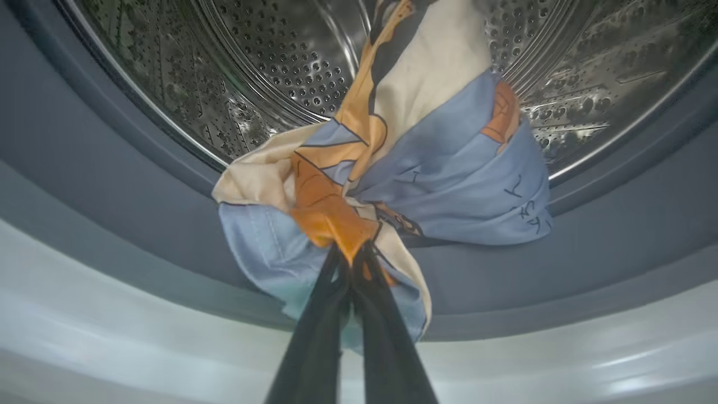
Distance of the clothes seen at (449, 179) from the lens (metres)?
0.120 m.
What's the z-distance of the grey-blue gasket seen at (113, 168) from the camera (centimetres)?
About 11.6 cm.
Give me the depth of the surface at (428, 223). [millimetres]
It's 136 mm away.
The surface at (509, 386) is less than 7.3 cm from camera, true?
no
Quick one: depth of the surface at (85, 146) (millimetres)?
Maybe 109 mm.
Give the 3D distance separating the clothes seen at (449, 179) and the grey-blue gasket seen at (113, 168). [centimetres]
Just about 14.7 cm.
